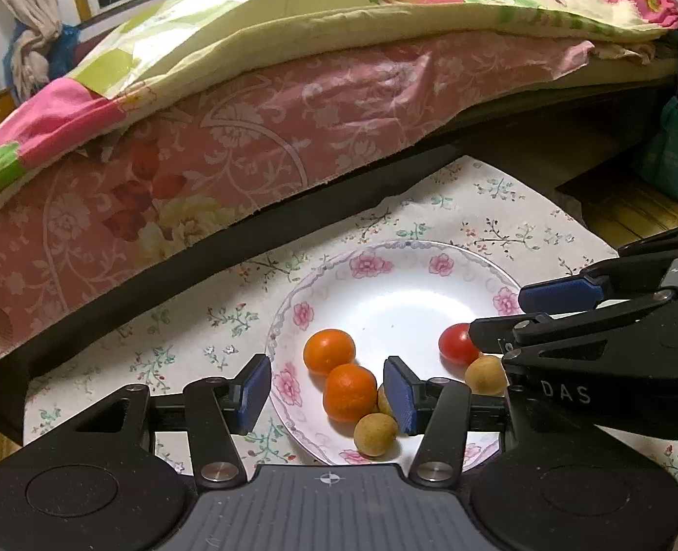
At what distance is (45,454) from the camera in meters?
0.050

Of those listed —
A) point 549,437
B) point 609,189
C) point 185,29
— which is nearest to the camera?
point 549,437

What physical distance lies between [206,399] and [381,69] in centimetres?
32.2

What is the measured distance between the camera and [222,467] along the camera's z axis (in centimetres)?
6.2

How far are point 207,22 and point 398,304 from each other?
0.292 m

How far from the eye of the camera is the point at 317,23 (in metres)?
0.268

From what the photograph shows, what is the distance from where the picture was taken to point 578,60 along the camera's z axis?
0.370 metres

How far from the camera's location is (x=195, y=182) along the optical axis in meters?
0.277

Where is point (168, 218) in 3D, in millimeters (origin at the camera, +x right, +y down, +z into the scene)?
(-140, -47, 275)

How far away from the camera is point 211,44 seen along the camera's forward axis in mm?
249

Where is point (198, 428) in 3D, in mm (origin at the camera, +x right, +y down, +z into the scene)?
(-33, 36, 75)

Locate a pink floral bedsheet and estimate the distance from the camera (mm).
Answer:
[281,144], 295 mm

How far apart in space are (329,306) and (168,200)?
0.514 feet

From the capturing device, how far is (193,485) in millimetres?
58

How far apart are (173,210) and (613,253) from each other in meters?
0.395

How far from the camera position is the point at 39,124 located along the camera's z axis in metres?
0.202

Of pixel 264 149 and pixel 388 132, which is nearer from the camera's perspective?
pixel 264 149

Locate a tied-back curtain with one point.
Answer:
(28,31)

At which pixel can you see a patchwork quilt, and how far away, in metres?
[330, 13], 0.270 metres

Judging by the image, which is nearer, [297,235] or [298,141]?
[298,141]
